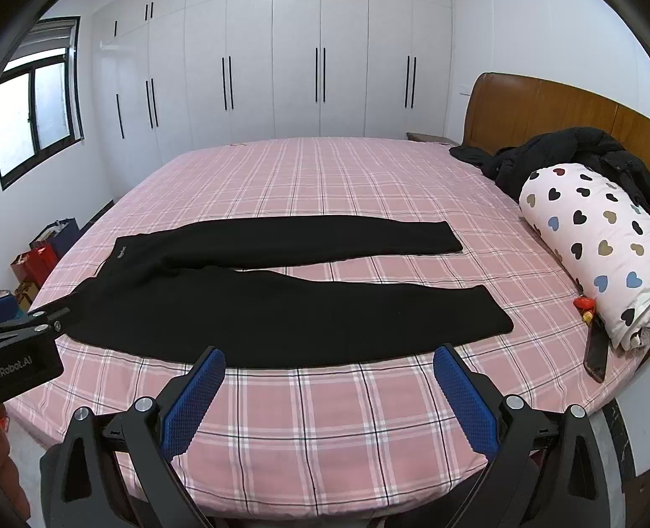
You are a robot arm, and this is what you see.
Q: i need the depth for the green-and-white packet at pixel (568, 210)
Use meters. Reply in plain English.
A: I can't spot any green-and-white packet.
Q: Tell me the distance from the viewpoint to the surface at (519, 154). Use meters. Reply in plain English.
A: Maybe 0.69 metres.
Q: What depth does the camera see the surface at (213, 72) at? Use meters. Reply in plain English.
A: I'd estimate 1.40 metres.
Q: At which pixel can you see the bed, and how far away, in meters?
A: (329, 414), 0.26 metres
